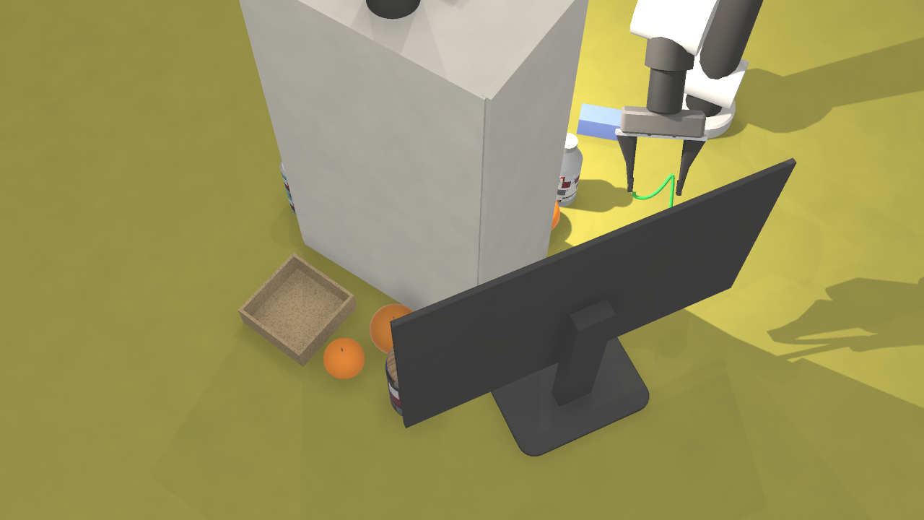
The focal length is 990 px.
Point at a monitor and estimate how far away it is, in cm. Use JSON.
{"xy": [577, 318], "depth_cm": 126.9}
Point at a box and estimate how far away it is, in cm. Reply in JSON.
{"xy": [599, 121], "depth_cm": 171.8}
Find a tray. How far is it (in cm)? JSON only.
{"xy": [298, 309], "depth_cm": 158.1}
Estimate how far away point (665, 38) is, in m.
1.30
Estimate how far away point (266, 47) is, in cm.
119.9
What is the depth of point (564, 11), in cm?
106.9
